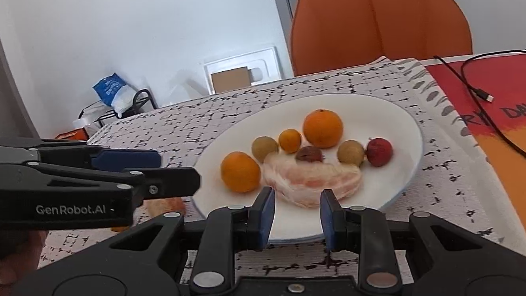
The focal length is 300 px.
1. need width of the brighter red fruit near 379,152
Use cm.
2.5
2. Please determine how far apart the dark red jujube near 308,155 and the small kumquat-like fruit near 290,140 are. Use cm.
3.8
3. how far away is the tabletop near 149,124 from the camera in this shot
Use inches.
20.0
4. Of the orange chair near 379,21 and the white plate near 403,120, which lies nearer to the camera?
white plate
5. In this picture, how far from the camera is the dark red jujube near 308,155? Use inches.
10.2
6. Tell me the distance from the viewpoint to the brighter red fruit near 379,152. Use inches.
9.7
